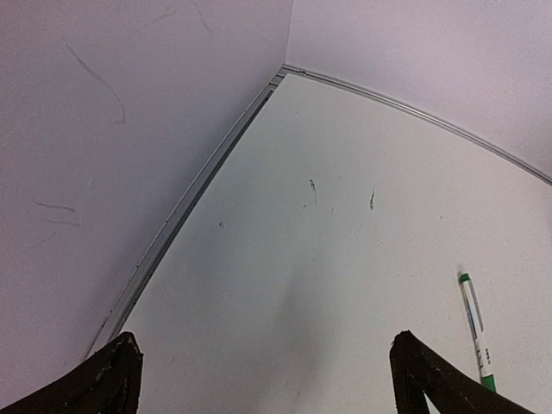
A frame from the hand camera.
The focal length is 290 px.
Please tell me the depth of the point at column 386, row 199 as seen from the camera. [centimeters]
28.9 cm

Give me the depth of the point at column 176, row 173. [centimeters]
26.4 cm

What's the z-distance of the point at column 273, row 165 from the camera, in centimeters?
30.6 cm

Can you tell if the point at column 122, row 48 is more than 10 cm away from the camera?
Yes

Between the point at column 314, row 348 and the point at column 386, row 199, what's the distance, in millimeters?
168 mm

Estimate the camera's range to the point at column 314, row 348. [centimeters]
20.0 cm

